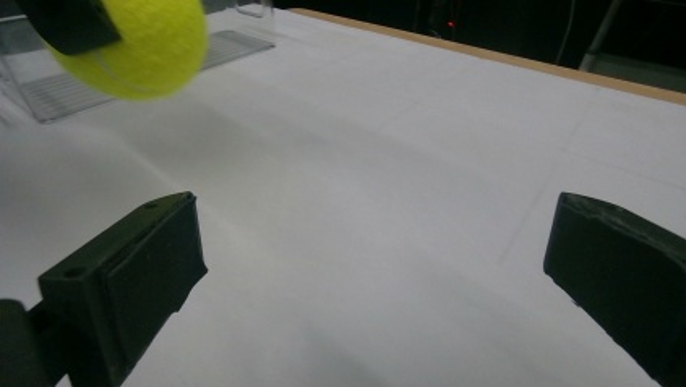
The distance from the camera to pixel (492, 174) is 228 mm.
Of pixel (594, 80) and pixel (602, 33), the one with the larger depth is pixel (602, 33).
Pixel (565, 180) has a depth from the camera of 224 mm.
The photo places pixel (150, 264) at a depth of 68 mm.
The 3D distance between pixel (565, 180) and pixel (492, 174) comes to 46 mm.
